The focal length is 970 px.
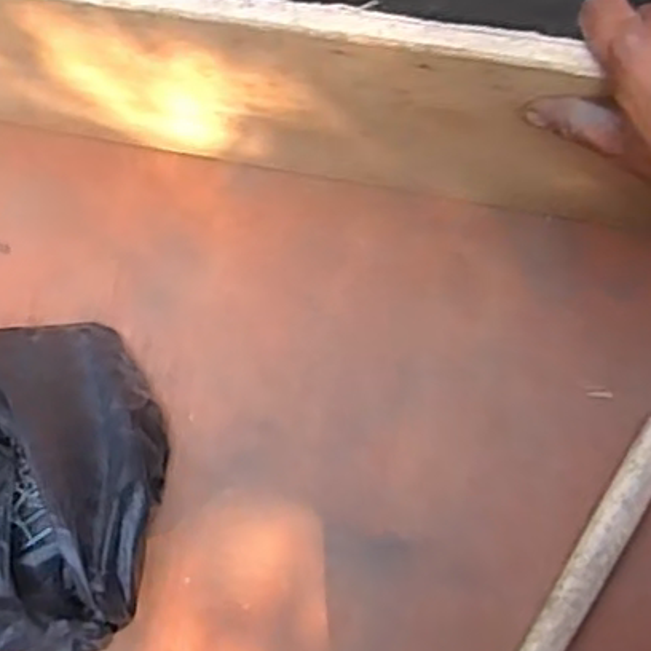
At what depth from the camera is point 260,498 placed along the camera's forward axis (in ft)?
2.305

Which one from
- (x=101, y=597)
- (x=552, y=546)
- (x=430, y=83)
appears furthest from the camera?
(x=552, y=546)

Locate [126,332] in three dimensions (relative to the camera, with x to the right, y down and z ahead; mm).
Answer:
(-151, 6, 732)

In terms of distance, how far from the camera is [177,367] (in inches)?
28.51

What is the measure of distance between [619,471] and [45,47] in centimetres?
47.4

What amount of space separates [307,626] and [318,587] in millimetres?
29

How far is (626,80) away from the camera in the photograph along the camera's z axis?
1.548 ft

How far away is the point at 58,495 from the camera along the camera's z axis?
2.040 ft

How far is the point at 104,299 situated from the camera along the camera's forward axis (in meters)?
0.741

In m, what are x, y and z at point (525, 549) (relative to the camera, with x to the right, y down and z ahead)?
(0.142, 0.159, 0.683)

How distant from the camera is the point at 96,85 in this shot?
64.4cm

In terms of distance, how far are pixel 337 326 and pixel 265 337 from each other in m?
0.054

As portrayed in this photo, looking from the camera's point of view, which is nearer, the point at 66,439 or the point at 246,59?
the point at 246,59

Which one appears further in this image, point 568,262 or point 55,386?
point 568,262

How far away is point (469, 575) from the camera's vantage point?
0.685m

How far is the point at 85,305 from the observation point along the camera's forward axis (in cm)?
74.4

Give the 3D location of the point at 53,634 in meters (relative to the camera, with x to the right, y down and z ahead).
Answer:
(-0.178, 0.202, 0.614)

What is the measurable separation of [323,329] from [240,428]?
0.096m

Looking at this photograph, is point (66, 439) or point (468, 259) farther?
point (468, 259)

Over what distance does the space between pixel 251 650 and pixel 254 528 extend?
0.088 meters

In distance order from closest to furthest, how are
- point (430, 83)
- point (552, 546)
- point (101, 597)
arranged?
1. point (430, 83)
2. point (101, 597)
3. point (552, 546)

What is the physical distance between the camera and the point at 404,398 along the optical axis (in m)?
0.709

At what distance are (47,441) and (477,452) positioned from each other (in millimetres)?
303
